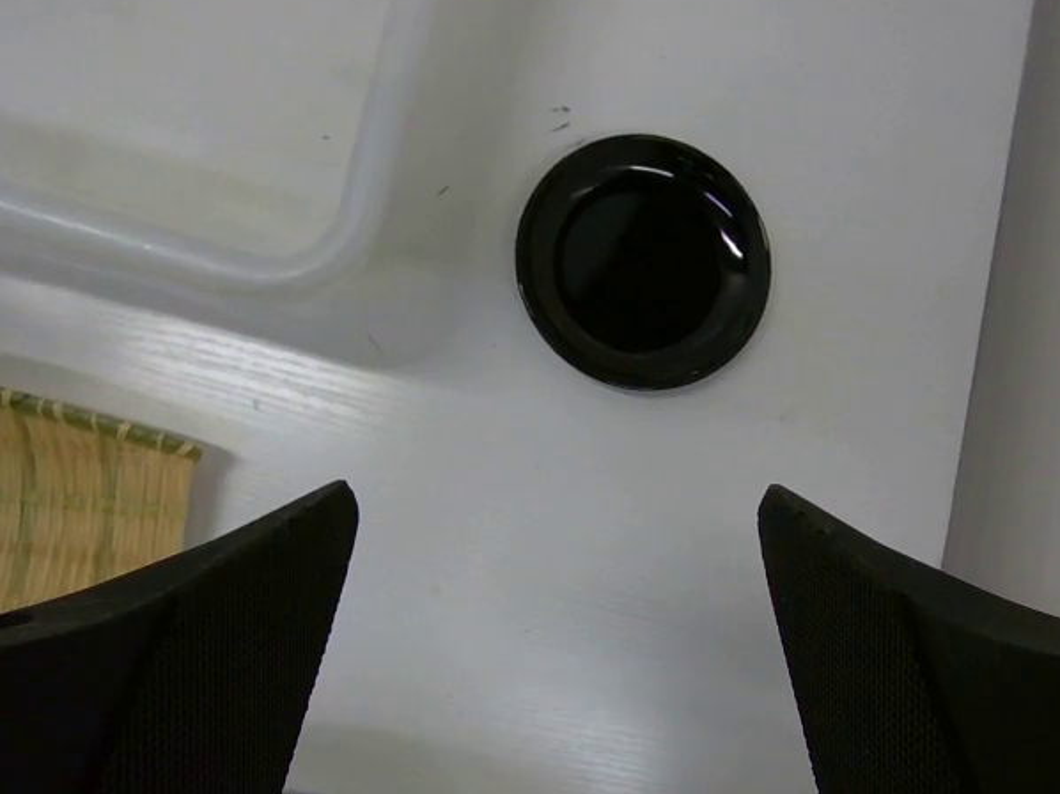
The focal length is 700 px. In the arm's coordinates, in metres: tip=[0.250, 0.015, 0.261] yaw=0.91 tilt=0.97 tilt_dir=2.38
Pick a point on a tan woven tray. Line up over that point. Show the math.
Tan woven tray: at (93, 482)
Going straight down, the gripper lands at: (513, 481)
Offset right in the picture ≈ -0.212 m
Offset up in the picture ≈ 0.000 m
Picture right, in the arm's axes = (cos(yaw), sin(yaw)) = (cos(0.91), sin(0.91)) = (0.614, 0.790)
Picture up, in the arm's axes = (-sin(yaw), cos(yaw)) = (-0.790, 0.614)
Move = offset right × picture right + offset up × picture up = -0.212 × (0.614, 0.790) + 0.000 × (-0.790, 0.614) = (-0.130, -0.167) m
New position = tip + move = (0.250, 0.015) + (-0.130, -0.167) = (0.120, -0.152) m
Distance to move = √((-0.130)² + (-0.167)²) = 0.212 m
Lined up already (within 0.02 m)? 0.212 ≥ 0.02, so no
